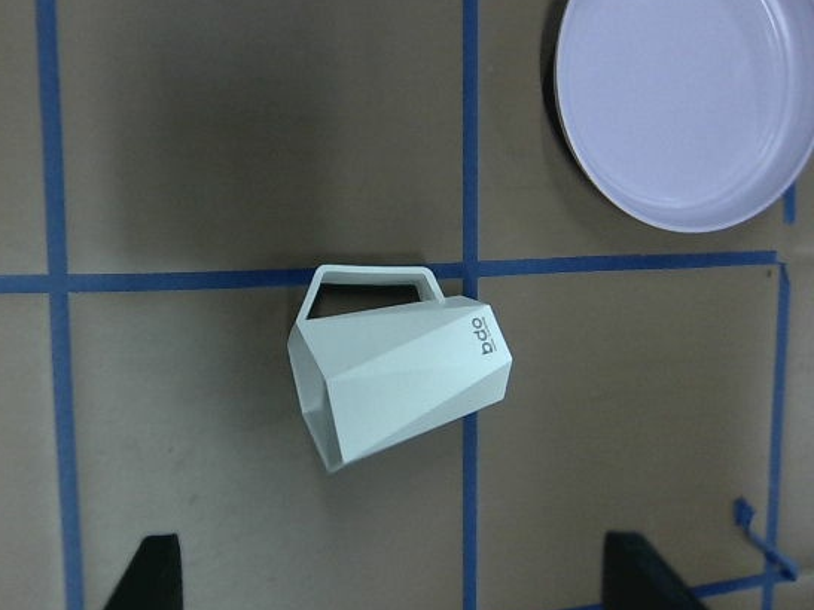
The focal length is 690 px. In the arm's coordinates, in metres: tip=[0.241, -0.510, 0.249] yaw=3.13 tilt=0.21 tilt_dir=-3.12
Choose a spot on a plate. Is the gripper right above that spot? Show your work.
Plate: at (688, 75)
Going straight down, the gripper lands at: (272, 352)
Offset right in the image ≈ 0.275 m
Offset up in the image ≈ 0.168 m
Image right, in the arm's axes = (cos(yaw), sin(yaw)) = (cos(3.13), sin(3.13)) = (-1.000, 0.012)
Image up, in the arm's axes = (-sin(yaw), cos(yaw)) = (-0.012, -1.000)
Move = offset right · image right + offset up · image up = 0.275 · (-1.000, 0.012) + 0.168 · (-0.012, -1.000) = (-0.277, -0.165) m
New position = tip + move = (0.241, -0.510) + (-0.277, -0.165) = (-0.036, -0.675) m
Distance to move = √((-0.277)² + (-0.165)²) = 0.322 m
Lined up (within 0.02 m)? 0.322 ≥ 0.02, so no
